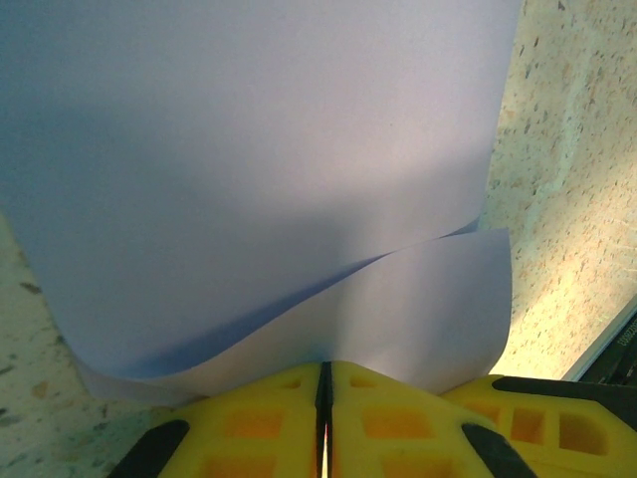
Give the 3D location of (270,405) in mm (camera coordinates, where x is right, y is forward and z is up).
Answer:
(-9, 69, -30)

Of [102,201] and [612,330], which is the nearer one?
[102,201]

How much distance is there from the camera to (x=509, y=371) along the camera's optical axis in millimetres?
184

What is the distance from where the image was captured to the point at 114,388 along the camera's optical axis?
62 millimetres

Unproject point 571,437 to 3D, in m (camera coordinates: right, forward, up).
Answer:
(0.066, 0.100, -0.052)

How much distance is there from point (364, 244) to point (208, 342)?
3.8 cm

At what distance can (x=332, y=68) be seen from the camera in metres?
0.065

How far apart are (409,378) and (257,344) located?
0.052 meters

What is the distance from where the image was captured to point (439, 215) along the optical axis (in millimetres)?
99

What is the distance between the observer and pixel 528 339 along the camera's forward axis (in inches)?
7.19

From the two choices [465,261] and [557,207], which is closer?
[465,261]

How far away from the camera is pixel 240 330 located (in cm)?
7.3

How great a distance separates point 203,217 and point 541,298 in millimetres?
168

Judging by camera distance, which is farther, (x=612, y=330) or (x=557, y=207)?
(x=612, y=330)

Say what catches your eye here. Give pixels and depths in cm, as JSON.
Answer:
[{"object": "doubled-over paper", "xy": [249, 149], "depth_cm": 6.1}]

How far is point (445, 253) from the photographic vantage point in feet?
0.341

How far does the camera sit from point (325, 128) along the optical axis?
68 mm
